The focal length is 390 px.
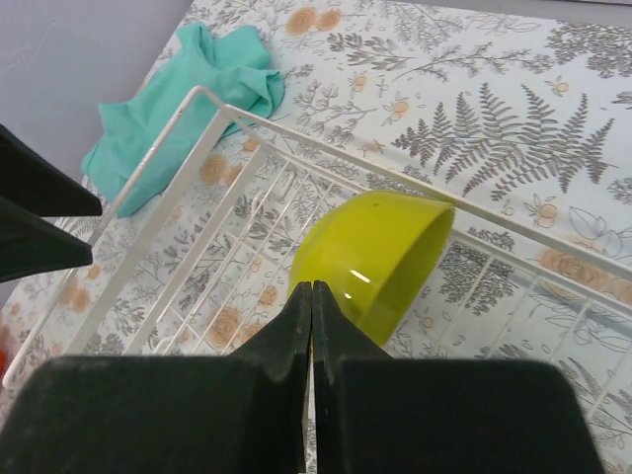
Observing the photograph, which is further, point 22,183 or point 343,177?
point 343,177

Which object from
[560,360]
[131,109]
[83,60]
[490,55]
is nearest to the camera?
[560,360]

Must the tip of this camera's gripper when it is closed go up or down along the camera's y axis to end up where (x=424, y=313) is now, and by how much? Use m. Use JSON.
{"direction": "down", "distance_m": 0.034}

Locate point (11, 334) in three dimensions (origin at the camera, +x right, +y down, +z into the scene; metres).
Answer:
(-0.429, 0.131, 0.539)

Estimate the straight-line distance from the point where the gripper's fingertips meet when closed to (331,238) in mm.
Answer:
34

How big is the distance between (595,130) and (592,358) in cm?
15.6

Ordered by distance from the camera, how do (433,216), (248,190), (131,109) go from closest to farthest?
(433,216)
(248,190)
(131,109)

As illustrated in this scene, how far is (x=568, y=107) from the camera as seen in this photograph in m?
0.28

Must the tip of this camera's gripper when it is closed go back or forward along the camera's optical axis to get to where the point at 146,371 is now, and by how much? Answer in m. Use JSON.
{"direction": "back", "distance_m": 0.116}

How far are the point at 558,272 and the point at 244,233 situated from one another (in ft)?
0.89

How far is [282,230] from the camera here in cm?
37.1

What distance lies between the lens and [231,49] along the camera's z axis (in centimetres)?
44.0

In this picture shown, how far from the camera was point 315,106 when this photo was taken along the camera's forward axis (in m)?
0.40

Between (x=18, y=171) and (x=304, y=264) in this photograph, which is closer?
(x=304, y=264)

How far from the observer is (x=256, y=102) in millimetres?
432

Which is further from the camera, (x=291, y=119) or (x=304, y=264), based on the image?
(x=291, y=119)

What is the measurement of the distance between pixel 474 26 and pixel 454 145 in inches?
4.69

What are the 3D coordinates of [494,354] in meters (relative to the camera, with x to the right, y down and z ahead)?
(0.119, 0.075, 0.257)

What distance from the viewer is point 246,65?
16.58 inches

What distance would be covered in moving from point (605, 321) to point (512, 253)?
0.221 ft

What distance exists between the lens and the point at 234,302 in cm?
37.1

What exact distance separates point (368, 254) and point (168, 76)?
44.0 centimetres

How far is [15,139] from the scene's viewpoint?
24.7cm

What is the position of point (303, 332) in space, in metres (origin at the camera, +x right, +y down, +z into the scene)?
(-0.003, 0.022, 0.095)

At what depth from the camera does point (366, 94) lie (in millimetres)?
373

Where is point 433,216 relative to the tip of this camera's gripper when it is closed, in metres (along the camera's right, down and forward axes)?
(0.052, -0.030, 0.018)

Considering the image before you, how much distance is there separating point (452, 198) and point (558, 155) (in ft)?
0.45
